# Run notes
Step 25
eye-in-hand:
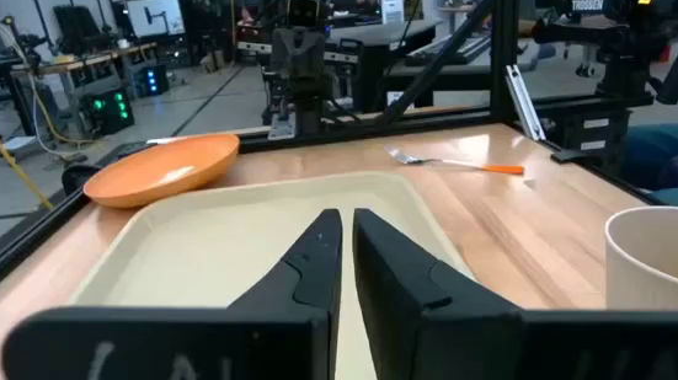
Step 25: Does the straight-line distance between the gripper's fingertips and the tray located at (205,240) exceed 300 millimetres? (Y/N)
Y
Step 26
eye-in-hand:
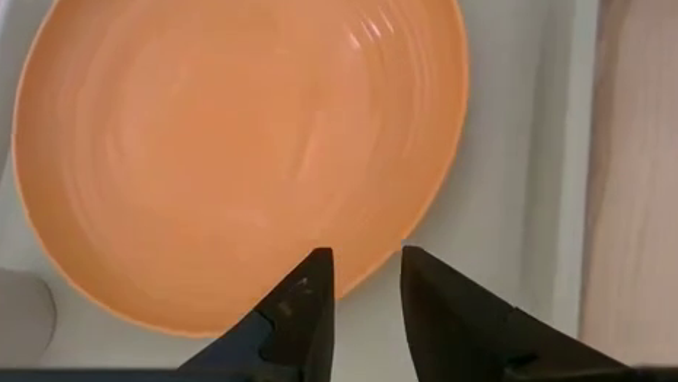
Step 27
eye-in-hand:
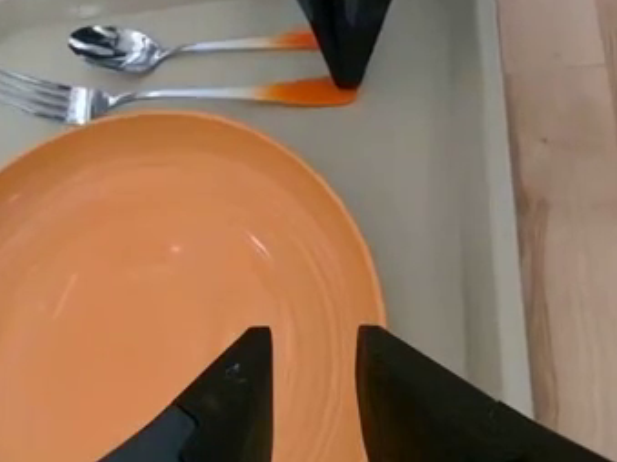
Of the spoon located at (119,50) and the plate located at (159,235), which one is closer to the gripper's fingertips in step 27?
plate
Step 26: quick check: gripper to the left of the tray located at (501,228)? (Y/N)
Y
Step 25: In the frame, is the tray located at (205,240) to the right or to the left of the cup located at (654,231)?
left
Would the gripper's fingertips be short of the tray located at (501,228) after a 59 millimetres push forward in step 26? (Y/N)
Y
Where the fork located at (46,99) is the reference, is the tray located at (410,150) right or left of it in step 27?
right
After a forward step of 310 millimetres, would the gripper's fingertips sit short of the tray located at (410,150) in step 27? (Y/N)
N
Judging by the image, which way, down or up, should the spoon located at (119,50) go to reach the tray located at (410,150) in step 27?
down
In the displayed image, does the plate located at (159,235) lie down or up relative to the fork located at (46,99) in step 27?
down
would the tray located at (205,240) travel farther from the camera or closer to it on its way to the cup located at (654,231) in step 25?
closer
